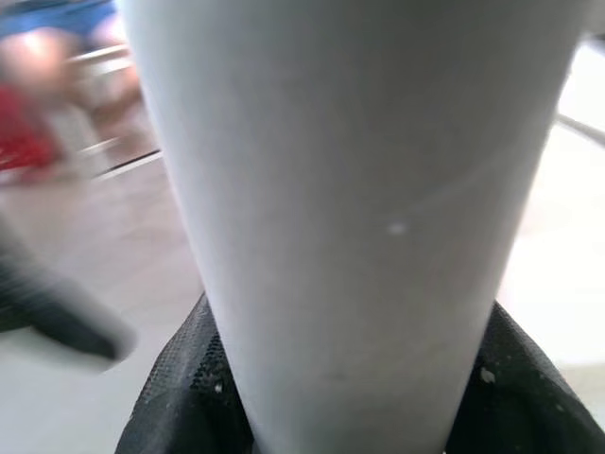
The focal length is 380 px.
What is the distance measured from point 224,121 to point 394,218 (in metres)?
0.025

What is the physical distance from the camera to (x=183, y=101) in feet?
0.155

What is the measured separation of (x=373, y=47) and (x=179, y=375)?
2.08 inches

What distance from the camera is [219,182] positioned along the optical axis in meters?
0.051

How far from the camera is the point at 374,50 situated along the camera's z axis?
0.135 feet

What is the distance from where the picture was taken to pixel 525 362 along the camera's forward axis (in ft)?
0.200

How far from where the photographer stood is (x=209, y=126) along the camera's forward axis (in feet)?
0.157

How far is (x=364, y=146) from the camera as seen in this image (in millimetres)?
46

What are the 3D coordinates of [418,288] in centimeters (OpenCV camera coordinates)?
(1.7, 1.0, 5.6)

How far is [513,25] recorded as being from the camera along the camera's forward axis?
0.135 ft

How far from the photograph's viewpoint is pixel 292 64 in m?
0.042

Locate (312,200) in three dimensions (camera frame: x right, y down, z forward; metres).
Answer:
(0.001, -0.003, 0.050)

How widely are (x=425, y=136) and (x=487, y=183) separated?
0.012 meters

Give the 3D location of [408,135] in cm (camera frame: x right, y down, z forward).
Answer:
(1.3, -1.0, 4.5)

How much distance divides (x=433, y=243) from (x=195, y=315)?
0.137 feet

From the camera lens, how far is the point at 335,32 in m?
0.040

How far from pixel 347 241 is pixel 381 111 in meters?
0.018
